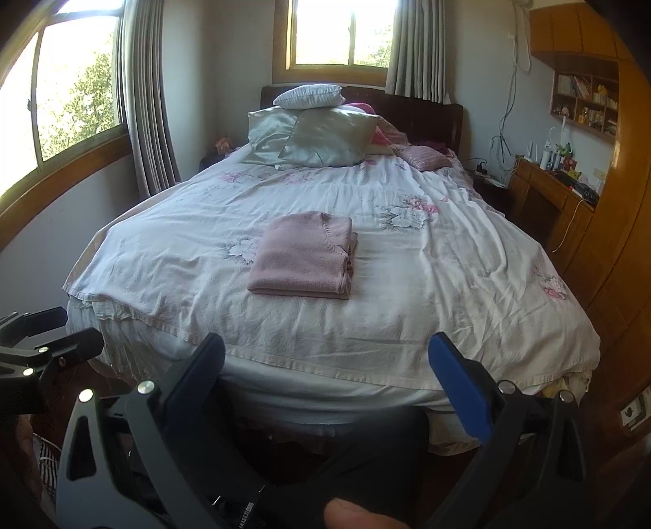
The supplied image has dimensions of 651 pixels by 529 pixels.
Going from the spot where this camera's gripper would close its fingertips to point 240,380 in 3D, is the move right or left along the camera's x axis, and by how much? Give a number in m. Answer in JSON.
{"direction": "left", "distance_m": 0.183}

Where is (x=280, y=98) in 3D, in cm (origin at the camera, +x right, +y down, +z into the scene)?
(-25.7, -92.9, 114.4)

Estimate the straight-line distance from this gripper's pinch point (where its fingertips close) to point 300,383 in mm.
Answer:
367

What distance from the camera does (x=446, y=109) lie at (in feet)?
5.495

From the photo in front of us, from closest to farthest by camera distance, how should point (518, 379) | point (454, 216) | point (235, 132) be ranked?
point (518, 379) → point (454, 216) → point (235, 132)

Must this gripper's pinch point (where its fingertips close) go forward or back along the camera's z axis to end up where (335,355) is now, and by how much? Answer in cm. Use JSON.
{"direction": "forward", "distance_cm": 32.2}

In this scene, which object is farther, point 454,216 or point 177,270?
point 454,216

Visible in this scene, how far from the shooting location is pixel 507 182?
6.591ft

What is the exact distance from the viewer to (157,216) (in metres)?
0.721

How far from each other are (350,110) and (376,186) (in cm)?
61.1

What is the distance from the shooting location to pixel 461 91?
1.617 meters

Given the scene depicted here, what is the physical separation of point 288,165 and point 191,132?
127.4 cm

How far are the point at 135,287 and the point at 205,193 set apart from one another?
0.517m

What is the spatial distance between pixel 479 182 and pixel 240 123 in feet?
7.598

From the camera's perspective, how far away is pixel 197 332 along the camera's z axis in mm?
474

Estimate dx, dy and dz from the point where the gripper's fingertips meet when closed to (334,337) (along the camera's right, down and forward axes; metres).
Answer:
(0.012, 0.099, 0.330)

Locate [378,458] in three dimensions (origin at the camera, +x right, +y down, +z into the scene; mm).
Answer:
(87, 325, 322)

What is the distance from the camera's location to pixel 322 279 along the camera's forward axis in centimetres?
51.3

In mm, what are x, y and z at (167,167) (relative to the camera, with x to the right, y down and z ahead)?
(-1105, -684, 1368)

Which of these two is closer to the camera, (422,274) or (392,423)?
(392,423)

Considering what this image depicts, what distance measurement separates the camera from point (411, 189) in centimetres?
106.3

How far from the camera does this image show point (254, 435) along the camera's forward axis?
0.623m

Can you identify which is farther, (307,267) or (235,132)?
(235,132)

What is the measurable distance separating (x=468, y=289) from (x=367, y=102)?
1.908m

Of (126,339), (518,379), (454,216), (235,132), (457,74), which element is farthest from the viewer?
(235,132)

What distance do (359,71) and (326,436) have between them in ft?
8.149

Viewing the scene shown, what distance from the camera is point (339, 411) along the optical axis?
0.451 m
